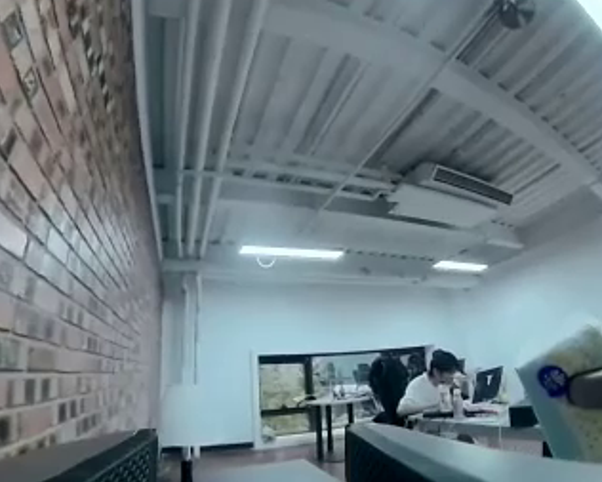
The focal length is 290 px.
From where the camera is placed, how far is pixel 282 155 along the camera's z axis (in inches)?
104.08

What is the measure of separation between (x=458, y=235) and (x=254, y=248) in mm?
2892

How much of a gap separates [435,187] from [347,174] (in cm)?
85.3

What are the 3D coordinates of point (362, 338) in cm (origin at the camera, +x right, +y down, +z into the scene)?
(102.2, 153.0, 446.3)

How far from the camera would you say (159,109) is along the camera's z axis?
1967 millimetres

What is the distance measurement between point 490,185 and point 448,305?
3072 mm

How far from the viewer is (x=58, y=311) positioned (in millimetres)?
483

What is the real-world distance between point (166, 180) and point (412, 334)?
4.462 m

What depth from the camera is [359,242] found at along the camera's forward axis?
13.605 feet

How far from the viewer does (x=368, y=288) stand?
4808mm

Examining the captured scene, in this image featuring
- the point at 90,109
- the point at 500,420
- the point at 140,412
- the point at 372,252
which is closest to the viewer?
the point at 90,109

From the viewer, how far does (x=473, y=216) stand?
322.5 cm

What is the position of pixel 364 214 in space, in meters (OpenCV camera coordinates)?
(0.684, -0.289, 3.129)

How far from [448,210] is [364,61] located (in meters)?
1.914

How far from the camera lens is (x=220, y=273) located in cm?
362.5

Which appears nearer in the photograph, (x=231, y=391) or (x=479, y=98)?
(x=479, y=98)

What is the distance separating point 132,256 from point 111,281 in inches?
19.26

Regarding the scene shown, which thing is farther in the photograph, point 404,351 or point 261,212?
point 404,351

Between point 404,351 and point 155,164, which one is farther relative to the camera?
point 404,351

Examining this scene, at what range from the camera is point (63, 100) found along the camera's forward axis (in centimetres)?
46.7

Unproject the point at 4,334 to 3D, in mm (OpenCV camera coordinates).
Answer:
(-444, 131, 279)

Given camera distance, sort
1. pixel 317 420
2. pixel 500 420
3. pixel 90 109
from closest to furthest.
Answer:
pixel 90 109 < pixel 500 420 < pixel 317 420

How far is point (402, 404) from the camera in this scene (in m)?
1.946
